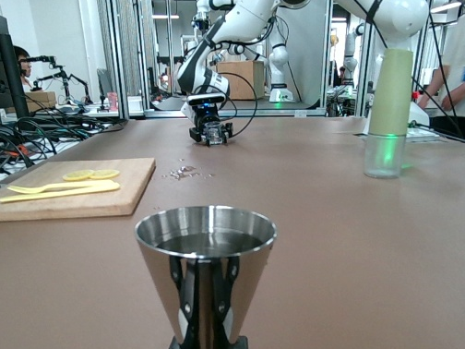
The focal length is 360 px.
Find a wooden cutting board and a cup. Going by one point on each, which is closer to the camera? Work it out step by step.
Wooden cutting board: at (116, 203), depth ≈ 52.0 cm
Cup: at (383, 153), depth ≈ 69.5 cm
Compare the depths: 52.0 < 69.5
Closer: wooden cutting board
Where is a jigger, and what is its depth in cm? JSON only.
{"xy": [195, 272], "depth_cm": 10.7}
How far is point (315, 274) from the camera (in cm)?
36.1
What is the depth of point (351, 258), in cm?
39.3
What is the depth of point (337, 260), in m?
0.389
